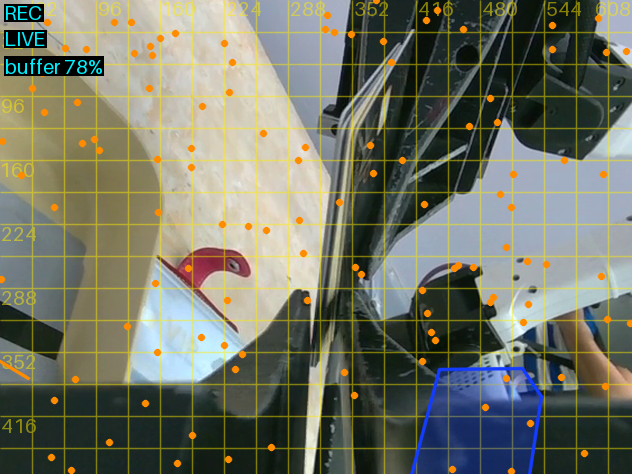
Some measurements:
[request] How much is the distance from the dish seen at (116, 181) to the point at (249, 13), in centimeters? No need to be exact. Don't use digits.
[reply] Fifty-one centimetres.
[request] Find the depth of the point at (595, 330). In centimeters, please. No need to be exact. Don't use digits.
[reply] One hundred nineteen centimetres.
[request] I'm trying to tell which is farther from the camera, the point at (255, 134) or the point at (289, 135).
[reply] The point at (289, 135).
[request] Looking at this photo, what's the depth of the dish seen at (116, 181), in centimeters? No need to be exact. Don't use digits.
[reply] Twenty-three centimetres.
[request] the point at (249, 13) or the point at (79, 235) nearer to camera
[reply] The point at (79, 235).
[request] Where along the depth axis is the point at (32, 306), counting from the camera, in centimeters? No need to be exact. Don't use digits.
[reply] Nineteen centimetres.
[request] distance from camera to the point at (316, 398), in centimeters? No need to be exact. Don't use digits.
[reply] Forty-one centimetres.
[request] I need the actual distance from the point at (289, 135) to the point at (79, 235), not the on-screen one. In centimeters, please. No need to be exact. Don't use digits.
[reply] Thirty-eight centimetres.
